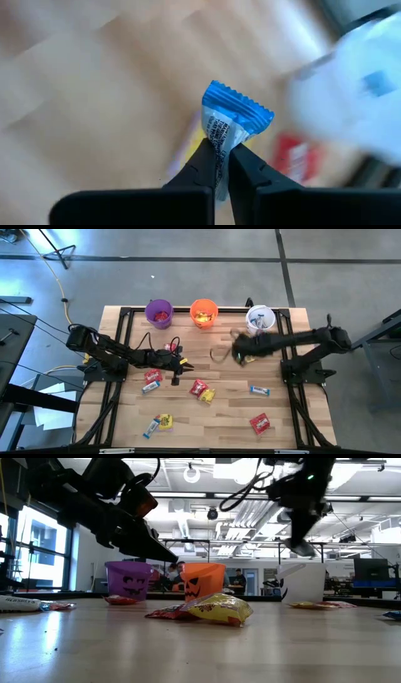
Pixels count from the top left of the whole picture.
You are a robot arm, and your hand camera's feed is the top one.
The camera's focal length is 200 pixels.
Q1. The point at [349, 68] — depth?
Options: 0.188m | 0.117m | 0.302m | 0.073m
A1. 0.188m

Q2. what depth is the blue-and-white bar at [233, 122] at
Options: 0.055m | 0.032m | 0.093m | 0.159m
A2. 0.093m

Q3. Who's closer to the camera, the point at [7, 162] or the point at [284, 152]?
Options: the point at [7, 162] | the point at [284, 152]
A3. the point at [7, 162]

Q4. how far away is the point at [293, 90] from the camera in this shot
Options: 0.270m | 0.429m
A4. 0.270m

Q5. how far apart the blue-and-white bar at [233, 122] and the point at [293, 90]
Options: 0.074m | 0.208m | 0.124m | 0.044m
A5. 0.208m

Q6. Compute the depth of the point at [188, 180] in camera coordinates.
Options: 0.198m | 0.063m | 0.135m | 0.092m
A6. 0.063m

